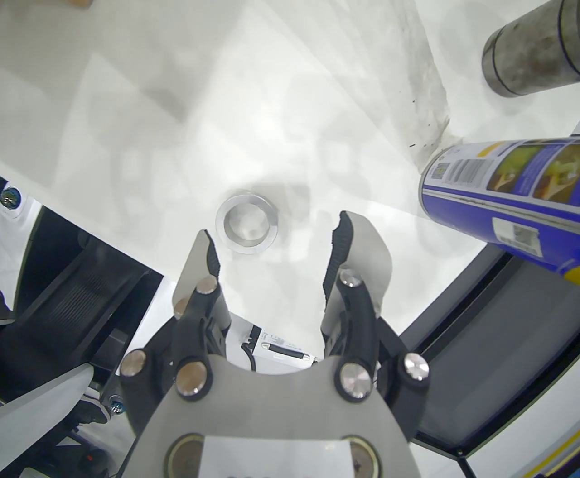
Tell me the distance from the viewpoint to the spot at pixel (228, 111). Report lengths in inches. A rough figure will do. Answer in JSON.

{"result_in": 6}

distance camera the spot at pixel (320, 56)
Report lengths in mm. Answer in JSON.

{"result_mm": 148}

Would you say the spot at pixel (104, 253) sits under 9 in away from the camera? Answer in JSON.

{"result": false}

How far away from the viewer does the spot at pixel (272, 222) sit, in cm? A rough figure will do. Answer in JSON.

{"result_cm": 18}

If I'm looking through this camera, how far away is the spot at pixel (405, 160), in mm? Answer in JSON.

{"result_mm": 164}

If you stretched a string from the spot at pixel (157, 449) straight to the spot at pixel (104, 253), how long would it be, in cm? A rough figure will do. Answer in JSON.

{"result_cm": 66}

